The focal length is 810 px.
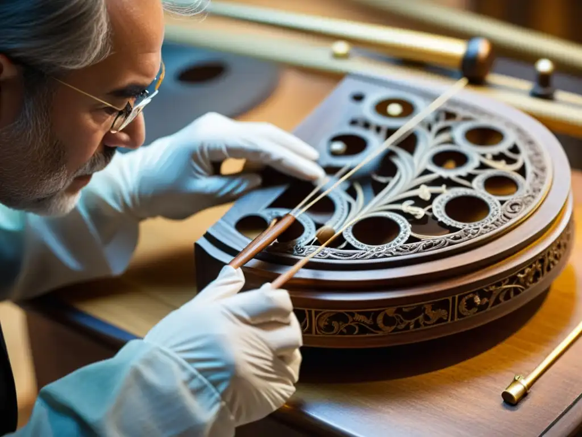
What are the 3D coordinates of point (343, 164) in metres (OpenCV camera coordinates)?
(0.07, -0.07, 1.06)

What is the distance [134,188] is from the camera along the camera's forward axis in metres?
1.09

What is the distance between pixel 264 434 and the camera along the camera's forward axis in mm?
946

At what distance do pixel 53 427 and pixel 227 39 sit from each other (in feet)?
3.00

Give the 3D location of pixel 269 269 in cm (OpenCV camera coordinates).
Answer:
(-2, 6, 88)

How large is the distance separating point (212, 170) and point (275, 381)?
35 centimetres

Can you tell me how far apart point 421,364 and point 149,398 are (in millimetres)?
313

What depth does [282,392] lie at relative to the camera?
83cm

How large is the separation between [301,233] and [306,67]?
0.54m

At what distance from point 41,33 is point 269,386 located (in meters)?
0.40

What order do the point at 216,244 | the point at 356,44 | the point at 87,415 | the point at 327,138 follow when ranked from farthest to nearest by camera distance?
the point at 356,44
the point at 327,138
the point at 216,244
the point at 87,415

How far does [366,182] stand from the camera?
1041 mm

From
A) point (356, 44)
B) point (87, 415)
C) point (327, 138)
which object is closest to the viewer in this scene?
point (87, 415)

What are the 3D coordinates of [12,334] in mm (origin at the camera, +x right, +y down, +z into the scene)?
(-559, 234, 1635)

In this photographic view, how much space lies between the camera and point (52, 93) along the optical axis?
798mm

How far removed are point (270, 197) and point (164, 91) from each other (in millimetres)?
692

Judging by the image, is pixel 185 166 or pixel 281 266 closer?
pixel 281 266

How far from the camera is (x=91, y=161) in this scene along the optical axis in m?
0.92

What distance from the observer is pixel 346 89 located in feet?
3.94

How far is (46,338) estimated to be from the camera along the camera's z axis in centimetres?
115

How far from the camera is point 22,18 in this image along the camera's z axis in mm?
713

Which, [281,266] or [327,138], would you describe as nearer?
[281,266]

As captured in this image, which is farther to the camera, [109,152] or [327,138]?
[327,138]
